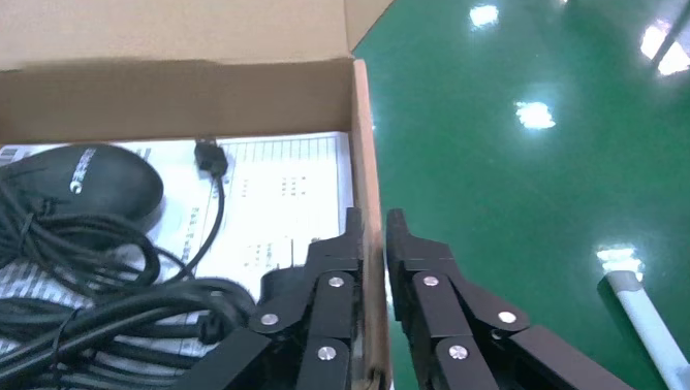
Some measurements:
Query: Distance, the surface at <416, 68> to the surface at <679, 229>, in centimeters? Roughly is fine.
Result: 88 centimeters
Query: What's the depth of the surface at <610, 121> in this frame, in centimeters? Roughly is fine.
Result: 136 centimeters
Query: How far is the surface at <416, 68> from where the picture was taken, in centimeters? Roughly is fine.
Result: 150 centimeters
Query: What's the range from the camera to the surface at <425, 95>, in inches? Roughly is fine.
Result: 56 inches
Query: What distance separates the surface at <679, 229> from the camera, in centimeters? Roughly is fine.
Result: 113 centimeters
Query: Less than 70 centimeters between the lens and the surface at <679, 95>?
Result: no
